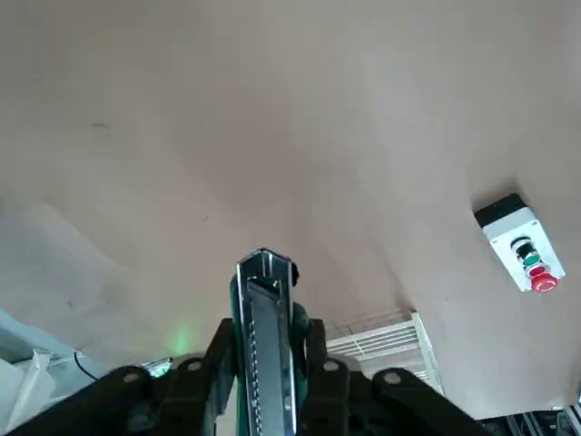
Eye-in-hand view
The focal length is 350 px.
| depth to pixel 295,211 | 0.565 metres |
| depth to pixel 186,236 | 0.602 metres |
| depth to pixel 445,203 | 0.554 metres |
